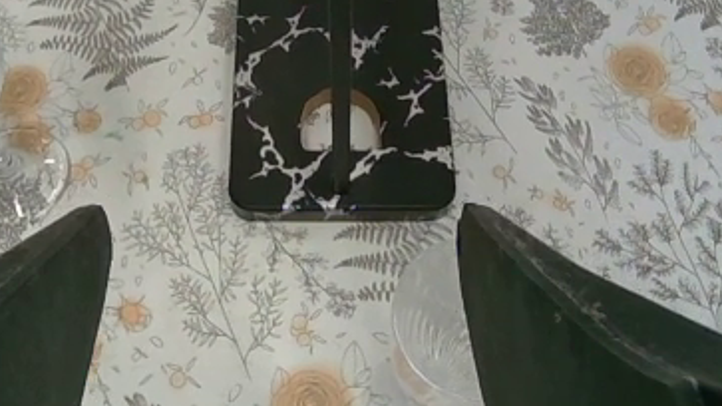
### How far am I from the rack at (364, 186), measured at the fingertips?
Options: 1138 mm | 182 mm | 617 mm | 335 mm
335 mm

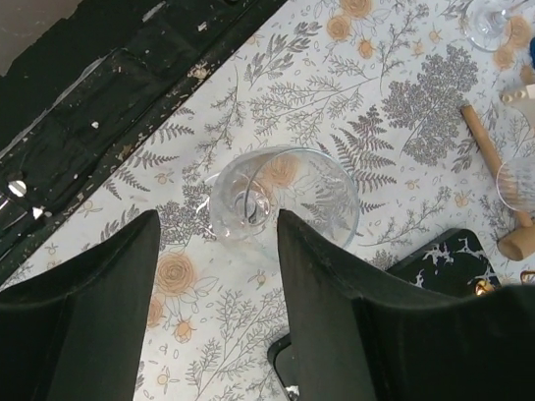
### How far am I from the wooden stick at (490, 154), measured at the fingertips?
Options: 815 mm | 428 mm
428 mm

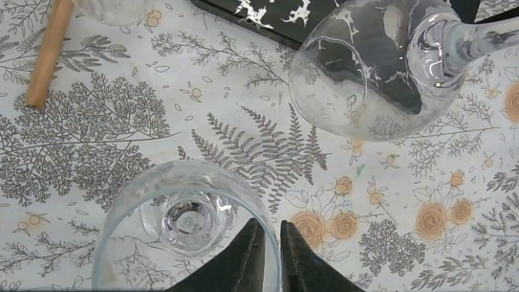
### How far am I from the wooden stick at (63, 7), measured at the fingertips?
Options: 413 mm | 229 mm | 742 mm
229 mm

